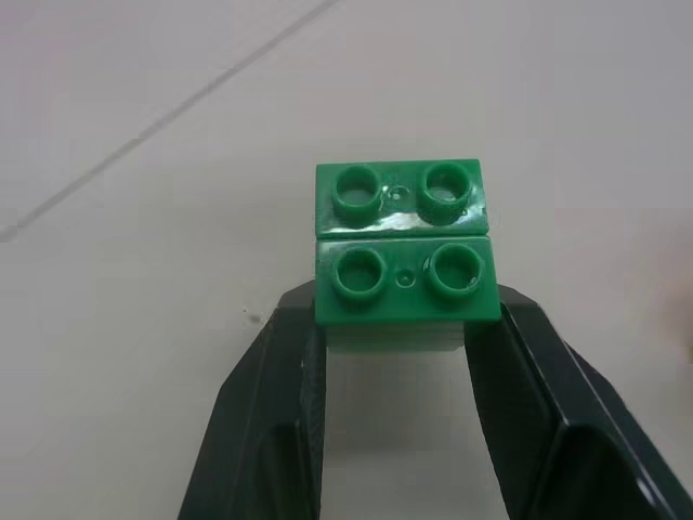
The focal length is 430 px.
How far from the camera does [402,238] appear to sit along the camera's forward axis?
8.2cm

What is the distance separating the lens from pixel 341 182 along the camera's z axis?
86mm

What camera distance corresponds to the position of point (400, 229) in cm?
8.2

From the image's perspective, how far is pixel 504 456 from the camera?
0.238 feet

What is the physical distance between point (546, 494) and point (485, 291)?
3.3 centimetres

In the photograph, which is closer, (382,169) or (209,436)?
(209,436)

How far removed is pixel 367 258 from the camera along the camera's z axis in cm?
7.8

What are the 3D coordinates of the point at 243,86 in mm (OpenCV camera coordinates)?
(-38, -65, 158)

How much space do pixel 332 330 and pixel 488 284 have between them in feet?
0.10

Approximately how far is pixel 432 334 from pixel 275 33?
0.465ft

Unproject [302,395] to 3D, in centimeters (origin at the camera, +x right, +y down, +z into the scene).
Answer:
(-0.6, 2.0, 6.3)

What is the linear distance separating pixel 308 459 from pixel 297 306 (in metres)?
0.03

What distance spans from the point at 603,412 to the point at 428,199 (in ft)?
0.14

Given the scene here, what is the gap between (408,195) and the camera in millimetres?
85

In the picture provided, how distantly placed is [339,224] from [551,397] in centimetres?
4.6

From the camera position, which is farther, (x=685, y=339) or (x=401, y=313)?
(x=685, y=339)

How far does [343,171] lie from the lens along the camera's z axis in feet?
0.28

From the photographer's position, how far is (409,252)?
0.258 feet

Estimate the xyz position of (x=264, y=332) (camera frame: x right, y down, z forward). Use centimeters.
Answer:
(-1.4, 1.2, 7.5)

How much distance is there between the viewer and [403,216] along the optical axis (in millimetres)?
83
